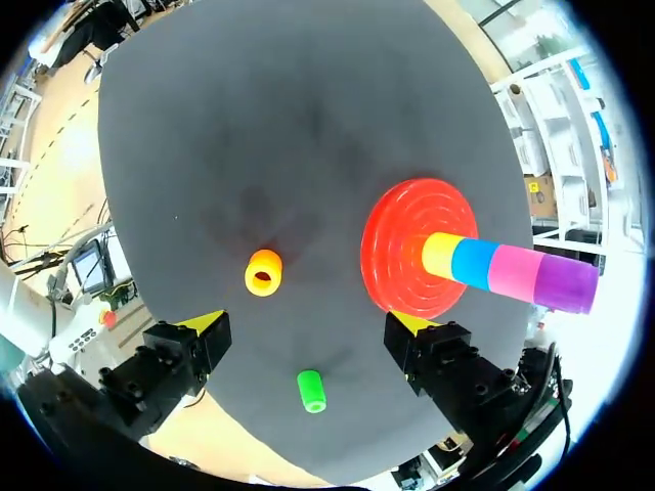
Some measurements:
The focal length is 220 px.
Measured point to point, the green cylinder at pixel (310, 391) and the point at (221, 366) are eleven centimetres apart.
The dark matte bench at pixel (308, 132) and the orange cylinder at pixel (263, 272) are fourteen centimetres apart.
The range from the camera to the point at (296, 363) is twenty-two centimetres.
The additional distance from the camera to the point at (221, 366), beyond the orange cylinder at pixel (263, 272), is four centimetres.
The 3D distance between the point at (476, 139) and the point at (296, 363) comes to forty centimetres.
